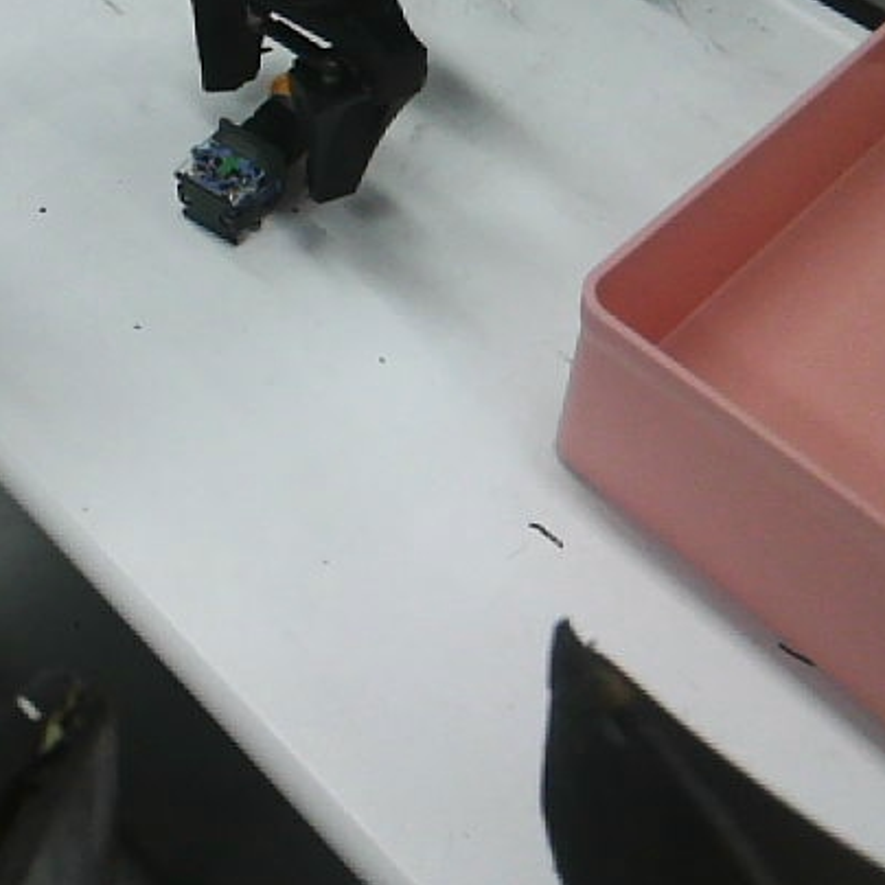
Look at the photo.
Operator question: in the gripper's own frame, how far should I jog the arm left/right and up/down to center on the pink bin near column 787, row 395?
19.4 centimetres to the right, 6.6 centimetres down
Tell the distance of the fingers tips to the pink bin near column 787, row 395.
38.8 centimetres
